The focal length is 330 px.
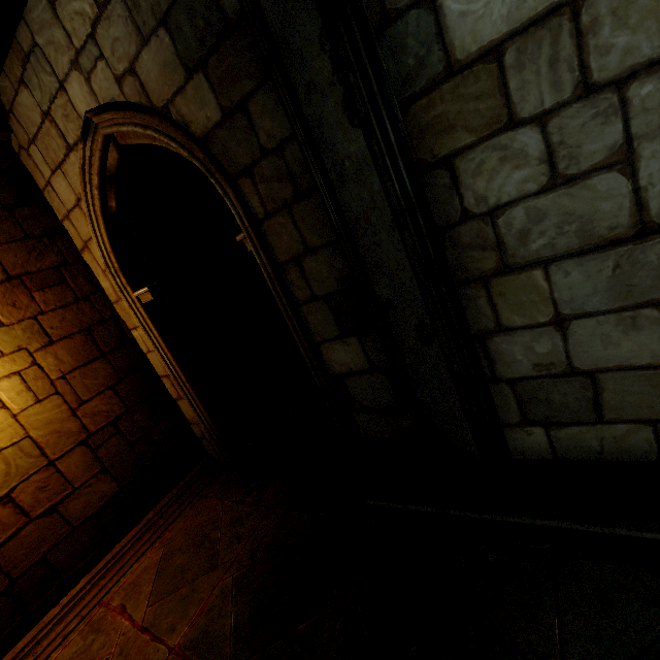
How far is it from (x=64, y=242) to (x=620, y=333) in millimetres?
5161

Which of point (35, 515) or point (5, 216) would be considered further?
point (5, 216)

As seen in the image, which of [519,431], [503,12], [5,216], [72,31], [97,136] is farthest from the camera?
[5,216]

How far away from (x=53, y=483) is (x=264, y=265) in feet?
10.1

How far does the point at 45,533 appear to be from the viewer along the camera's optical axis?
319cm

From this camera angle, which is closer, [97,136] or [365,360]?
[365,360]

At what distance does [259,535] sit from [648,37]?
13.6 feet

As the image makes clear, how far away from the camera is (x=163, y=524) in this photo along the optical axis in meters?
3.85

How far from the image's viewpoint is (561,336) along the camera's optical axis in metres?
1.98

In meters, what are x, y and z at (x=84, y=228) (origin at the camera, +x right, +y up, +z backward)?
(-2.72, 1.12, -3.65)

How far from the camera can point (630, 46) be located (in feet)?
4.54

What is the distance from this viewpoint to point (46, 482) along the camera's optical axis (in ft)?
10.7

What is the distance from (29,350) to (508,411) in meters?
4.47

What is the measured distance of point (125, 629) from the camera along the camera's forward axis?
111 inches

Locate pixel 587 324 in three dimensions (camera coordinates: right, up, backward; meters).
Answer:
(1.48, 0.03, -1.89)

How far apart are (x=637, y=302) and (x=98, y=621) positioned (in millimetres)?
4854

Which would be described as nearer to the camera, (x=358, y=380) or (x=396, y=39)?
(x=396, y=39)

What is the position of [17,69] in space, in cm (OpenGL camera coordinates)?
(-287, 239, -303)

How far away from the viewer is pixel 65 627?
302cm

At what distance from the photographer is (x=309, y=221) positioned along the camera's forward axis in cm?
236

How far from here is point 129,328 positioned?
416 centimetres

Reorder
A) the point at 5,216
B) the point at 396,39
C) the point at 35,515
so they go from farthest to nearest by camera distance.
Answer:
the point at 5,216
the point at 35,515
the point at 396,39

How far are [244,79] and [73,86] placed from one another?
1832mm
